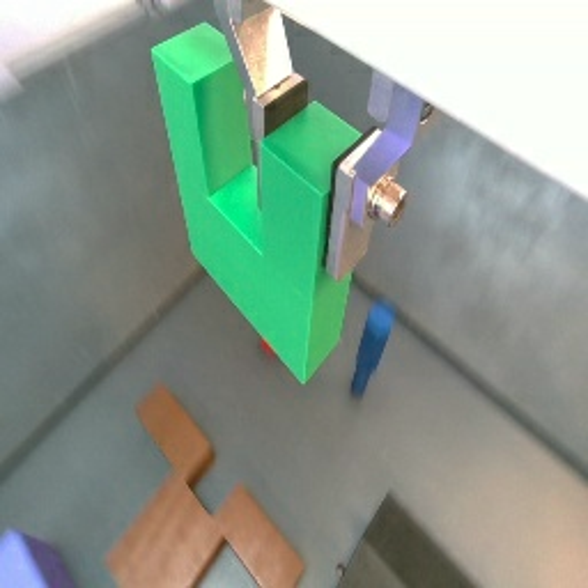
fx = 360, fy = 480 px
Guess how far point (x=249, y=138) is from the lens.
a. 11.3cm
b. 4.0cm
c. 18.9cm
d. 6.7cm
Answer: c. 18.9cm
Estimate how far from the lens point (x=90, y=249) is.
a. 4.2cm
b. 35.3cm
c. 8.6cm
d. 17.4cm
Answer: b. 35.3cm
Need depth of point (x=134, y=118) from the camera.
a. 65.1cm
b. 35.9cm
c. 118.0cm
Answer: b. 35.9cm
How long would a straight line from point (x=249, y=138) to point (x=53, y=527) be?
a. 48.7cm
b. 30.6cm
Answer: b. 30.6cm
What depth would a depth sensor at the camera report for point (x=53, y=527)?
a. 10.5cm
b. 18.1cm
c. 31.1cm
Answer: c. 31.1cm
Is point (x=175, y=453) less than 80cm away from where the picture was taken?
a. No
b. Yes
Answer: b. Yes
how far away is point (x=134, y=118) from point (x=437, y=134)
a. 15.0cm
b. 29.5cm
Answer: b. 29.5cm
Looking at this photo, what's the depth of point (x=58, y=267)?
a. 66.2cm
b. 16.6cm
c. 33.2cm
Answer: c. 33.2cm
